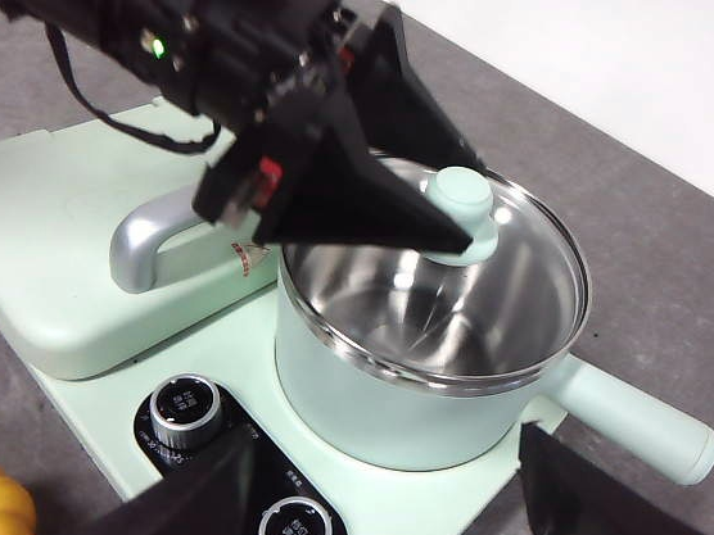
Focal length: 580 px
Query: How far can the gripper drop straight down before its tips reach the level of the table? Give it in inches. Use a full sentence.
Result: To bring its tips level with the table, the hand must descend 9.0 inches.
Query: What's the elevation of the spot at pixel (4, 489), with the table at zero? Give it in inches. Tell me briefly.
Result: The spot at pixel (4, 489) is 1.8 inches above the table.
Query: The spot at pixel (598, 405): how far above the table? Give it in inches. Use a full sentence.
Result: Relative to the table, the height of the spot at pixel (598, 405) is 4.4 inches.
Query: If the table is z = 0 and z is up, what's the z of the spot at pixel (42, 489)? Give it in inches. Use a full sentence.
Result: Measured up from the table, the spot at pixel (42, 489) is at 0.0 inches.
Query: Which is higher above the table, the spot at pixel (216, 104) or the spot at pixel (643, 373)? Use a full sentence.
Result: Of the spot at pixel (216, 104) and the spot at pixel (643, 373), the spot at pixel (216, 104) is higher.
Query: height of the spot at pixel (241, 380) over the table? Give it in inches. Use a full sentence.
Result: Measured up from the table, the spot at pixel (241, 380) is at 2.2 inches.
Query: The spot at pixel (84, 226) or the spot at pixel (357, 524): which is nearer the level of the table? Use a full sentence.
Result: Of the spot at pixel (84, 226) and the spot at pixel (357, 524), the spot at pixel (357, 524) is lower.
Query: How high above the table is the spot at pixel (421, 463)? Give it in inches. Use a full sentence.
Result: Relative to the table, the height of the spot at pixel (421, 463) is 2.6 inches.
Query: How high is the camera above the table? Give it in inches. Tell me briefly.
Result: The lens's height over the table is 13.4 inches.
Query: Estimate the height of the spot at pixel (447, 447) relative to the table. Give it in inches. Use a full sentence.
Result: Relative to the table, the height of the spot at pixel (447, 447) is 3.3 inches.
